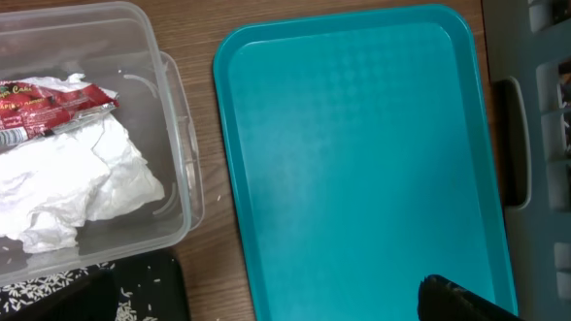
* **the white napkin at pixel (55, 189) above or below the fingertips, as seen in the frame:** above
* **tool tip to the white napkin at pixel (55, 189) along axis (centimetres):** 18
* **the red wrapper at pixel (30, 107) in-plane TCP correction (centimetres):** 22 left, 0 up
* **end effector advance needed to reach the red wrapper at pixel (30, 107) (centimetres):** 21
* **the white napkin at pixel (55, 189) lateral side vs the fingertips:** left
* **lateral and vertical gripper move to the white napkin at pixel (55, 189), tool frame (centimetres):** 20 left, 7 down
